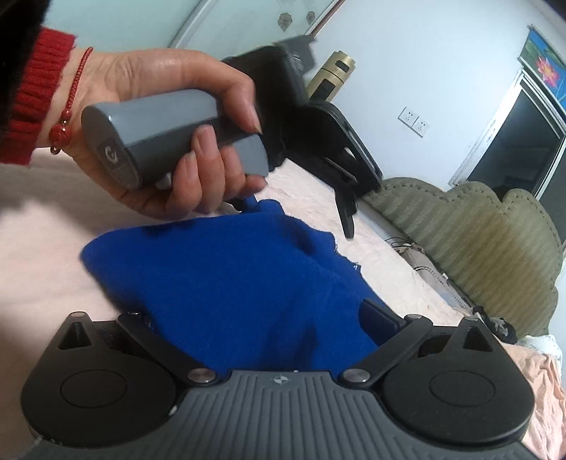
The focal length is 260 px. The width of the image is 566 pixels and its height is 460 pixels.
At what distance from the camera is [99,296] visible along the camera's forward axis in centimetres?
11.5

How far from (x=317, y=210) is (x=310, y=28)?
1.321 meters

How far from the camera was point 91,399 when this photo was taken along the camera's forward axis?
38 mm

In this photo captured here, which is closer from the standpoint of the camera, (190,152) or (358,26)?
(190,152)

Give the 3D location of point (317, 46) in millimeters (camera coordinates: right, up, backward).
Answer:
(218, 1120, -1243)

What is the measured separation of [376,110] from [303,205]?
1133 millimetres

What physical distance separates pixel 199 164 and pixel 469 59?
1.781 meters

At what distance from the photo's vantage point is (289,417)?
4.4cm

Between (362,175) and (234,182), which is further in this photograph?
(362,175)

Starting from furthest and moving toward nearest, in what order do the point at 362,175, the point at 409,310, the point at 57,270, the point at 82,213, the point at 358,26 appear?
the point at 358,26
the point at 409,310
the point at 362,175
the point at 82,213
the point at 57,270

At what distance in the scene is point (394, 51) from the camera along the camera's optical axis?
1.132 m

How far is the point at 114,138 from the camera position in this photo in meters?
0.091

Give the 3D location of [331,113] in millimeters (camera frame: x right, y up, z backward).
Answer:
(34, 82, -160)

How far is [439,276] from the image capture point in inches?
43.07

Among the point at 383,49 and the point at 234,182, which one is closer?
the point at 234,182

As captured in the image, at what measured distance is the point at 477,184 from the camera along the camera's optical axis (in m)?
1.161

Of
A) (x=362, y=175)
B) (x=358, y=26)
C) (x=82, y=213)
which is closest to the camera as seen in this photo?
(x=82, y=213)

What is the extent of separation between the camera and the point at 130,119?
0.304ft

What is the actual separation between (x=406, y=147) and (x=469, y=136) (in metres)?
0.423

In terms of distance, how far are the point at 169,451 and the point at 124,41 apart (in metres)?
0.882

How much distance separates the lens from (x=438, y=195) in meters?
1.249

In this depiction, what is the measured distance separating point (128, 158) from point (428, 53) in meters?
1.695

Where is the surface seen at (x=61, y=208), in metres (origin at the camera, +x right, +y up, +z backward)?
(-0.149, 0.019, -0.133)
